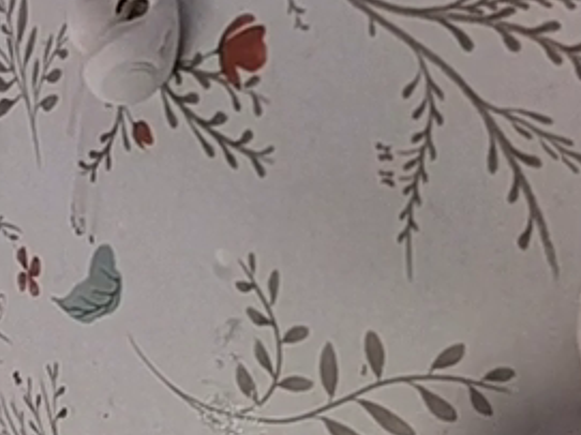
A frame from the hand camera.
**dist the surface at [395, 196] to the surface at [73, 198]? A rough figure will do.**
Estimated: 83 millimeters.

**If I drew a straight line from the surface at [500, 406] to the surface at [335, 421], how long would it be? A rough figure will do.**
My estimate is 30 millimeters.

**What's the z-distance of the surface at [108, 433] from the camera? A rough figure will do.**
It's about 159 millimeters away.

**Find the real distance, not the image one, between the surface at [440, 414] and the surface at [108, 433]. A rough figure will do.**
They're about 87 millimeters apart.

